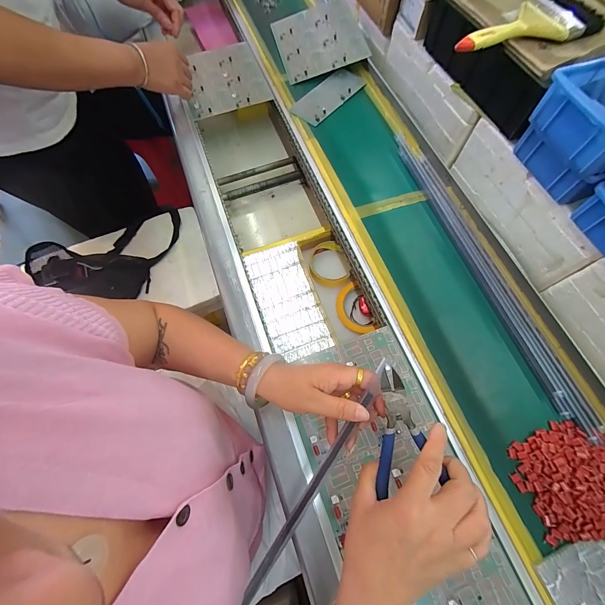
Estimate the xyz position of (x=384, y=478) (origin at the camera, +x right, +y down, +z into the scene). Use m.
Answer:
(0.072, 0.154, 0.265)

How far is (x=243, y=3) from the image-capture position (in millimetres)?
780

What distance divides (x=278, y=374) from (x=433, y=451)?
0.501 ft

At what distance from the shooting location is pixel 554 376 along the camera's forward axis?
1.358 ft

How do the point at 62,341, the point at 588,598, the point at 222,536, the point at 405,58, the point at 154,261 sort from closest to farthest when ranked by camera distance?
the point at 62,341 < the point at 222,536 < the point at 588,598 < the point at 405,58 < the point at 154,261

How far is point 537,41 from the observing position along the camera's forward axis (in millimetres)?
437

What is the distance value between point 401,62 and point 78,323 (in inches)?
29.65

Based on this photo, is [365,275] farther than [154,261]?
No

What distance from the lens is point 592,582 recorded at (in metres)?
0.33

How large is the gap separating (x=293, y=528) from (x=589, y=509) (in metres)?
0.34

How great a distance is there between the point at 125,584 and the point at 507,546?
402 mm

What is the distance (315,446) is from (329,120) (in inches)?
23.16

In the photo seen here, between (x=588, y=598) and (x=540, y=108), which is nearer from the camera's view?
(x=588, y=598)

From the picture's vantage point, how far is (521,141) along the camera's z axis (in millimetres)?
458

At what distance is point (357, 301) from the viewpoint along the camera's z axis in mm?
567

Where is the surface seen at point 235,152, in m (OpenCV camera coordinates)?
(-0.174, -0.391, 0.790)

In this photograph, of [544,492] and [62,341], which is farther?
[544,492]

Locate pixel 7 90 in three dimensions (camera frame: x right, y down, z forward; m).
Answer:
(-0.482, -0.345, 0.496)

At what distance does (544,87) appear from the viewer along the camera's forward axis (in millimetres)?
401

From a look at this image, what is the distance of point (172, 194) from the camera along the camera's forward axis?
53.12 inches

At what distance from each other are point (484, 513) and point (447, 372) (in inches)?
8.31

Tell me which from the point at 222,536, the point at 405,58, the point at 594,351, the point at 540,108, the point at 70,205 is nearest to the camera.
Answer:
the point at 222,536

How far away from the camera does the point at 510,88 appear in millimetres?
452
